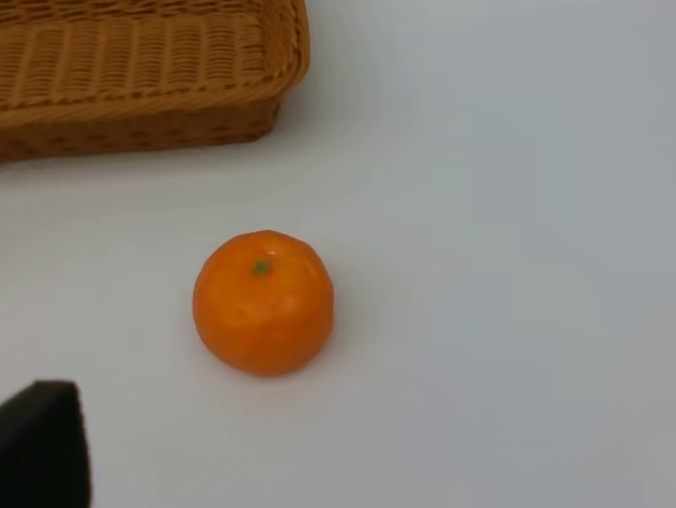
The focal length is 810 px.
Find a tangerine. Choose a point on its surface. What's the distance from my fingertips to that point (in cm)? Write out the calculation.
Where the fingertips would meet: pixel (415, 415), depth ~ 12.0 cm
Tangerine: pixel (263, 301), depth ~ 38.8 cm
Forward = object depth - fingertip depth = 38.8 - 12.0 = 26.8 cm
Right of the fingertips ~ -6.2 cm
Down from the fingertips ~ 1.5 cm
Total distance = sqrt(forward**2 + right**2 + down**2) = sqrt(26.8**2 + (-6.2)**2 + 1.5**2) = 27.5 cm
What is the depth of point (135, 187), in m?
0.510
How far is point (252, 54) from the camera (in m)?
0.584
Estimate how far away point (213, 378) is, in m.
0.418
